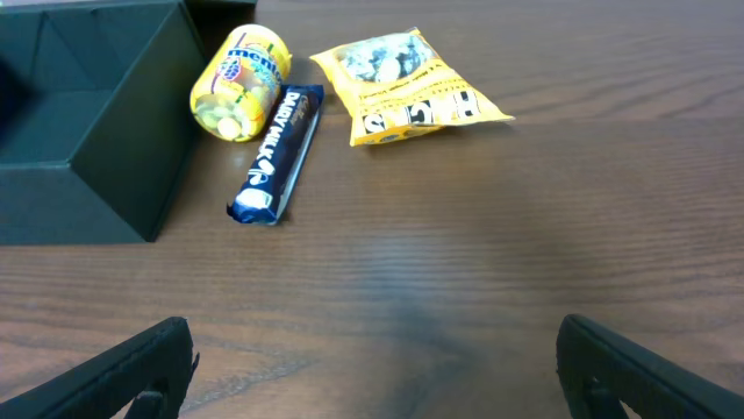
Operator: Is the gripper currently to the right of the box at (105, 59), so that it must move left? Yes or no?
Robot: yes
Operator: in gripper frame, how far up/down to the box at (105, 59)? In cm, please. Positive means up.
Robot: 5.2
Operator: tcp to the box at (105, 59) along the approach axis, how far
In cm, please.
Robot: 29.0
